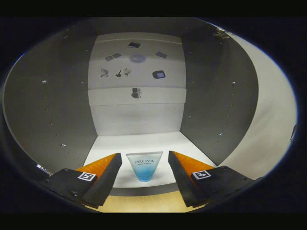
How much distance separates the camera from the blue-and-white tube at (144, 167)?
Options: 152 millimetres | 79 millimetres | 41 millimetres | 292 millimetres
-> 152 millimetres
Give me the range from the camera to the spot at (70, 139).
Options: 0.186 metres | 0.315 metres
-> 0.186 metres
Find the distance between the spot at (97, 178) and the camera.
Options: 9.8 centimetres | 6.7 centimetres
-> 6.7 centimetres
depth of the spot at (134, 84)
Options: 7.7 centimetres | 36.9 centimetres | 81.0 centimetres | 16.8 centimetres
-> 36.9 centimetres
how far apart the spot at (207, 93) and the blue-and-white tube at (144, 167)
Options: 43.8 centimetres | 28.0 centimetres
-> 28.0 centimetres
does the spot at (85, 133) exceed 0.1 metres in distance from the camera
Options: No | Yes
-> Yes
